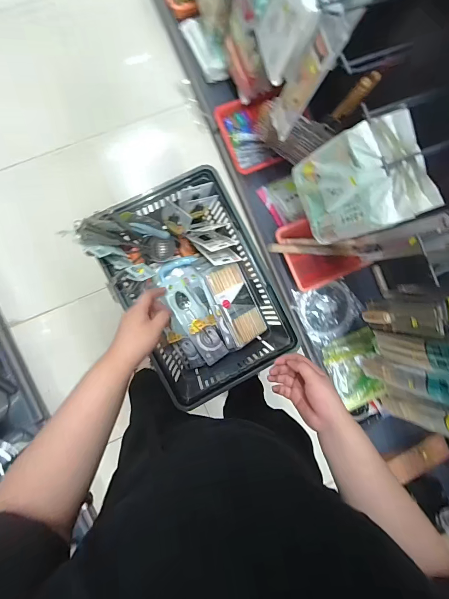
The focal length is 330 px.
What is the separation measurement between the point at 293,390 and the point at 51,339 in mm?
1278

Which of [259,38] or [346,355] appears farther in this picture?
[346,355]

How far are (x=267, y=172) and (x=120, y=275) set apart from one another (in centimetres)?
81.5

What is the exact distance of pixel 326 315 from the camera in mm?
1308

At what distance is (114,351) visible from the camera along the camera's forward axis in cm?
48.8

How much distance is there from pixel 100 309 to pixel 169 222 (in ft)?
3.18

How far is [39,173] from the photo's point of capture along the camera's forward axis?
4.681 feet

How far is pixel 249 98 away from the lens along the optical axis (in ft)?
3.77

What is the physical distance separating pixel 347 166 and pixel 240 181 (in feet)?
2.08

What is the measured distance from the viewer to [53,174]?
4.789 feet

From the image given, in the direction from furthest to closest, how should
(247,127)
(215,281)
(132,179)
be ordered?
(132,179), (247,127), (215,281)

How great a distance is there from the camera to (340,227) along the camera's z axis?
2.670 ft

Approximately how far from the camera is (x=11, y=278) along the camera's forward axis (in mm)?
1421

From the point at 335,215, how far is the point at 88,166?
1.20 m

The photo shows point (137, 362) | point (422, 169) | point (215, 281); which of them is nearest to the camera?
point (137, 362)

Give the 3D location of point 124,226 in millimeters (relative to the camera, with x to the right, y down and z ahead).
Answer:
(-221, -161, 734)

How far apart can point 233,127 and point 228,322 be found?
0.79 metres

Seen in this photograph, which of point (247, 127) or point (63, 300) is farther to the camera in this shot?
point (63, 300)

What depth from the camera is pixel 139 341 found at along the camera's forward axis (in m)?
0.50

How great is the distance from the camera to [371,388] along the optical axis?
4.118 feet

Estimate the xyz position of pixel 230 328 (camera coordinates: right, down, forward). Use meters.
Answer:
(0.015, 0.072, 0.836)

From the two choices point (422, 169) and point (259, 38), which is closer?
point (422, 169)

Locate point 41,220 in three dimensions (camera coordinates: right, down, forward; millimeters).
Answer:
(-810, -353, 1477)
